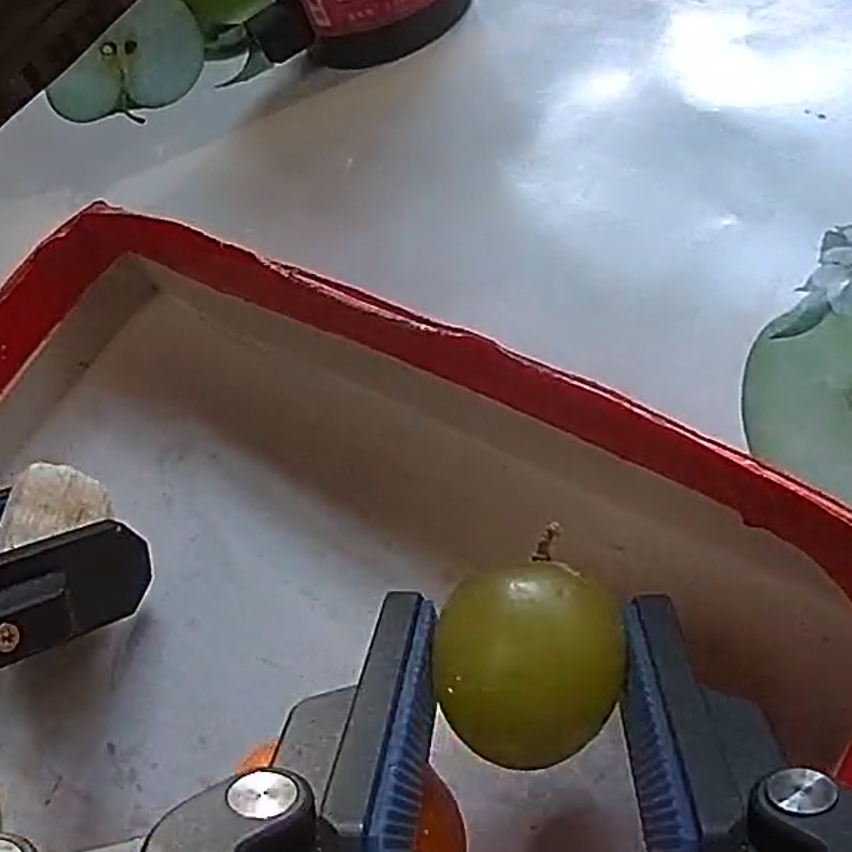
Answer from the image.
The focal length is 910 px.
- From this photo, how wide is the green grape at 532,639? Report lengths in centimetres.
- 2.7 cm.
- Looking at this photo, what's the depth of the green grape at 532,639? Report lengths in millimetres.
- 108 mm.
